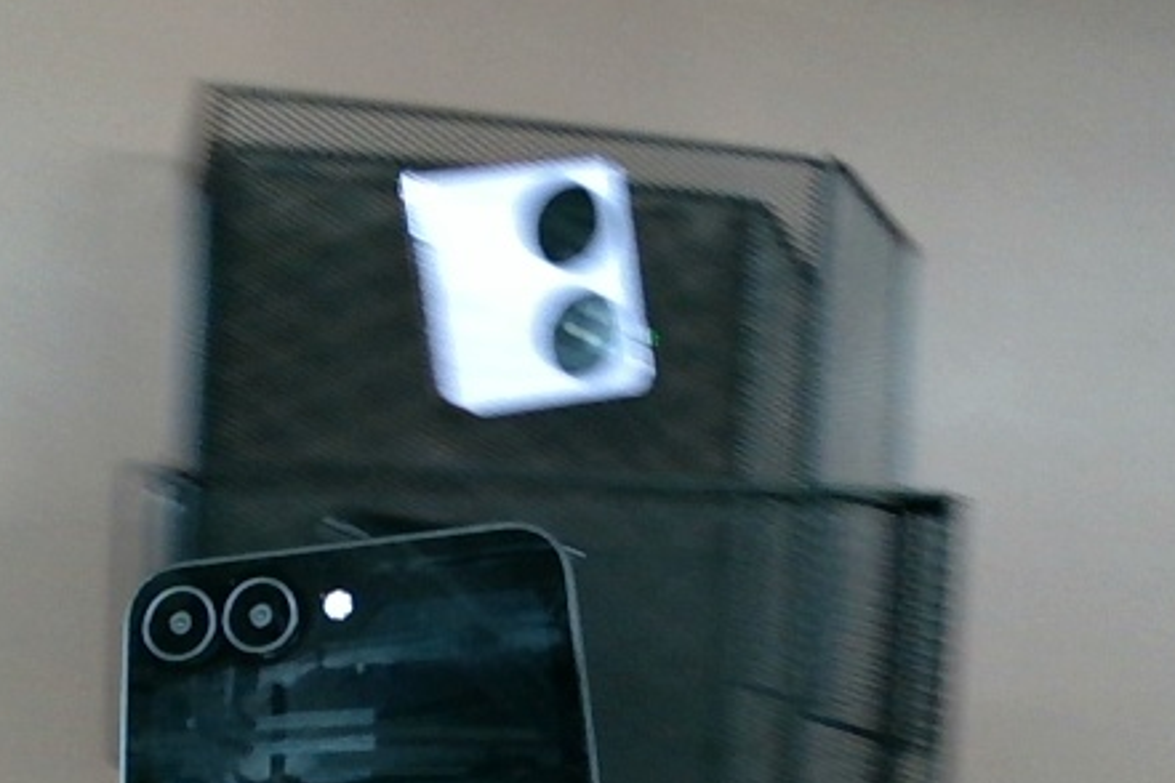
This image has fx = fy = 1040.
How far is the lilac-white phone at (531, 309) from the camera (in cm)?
36.9
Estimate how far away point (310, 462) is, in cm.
44.2
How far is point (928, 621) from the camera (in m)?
0.344
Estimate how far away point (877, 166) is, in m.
0.488
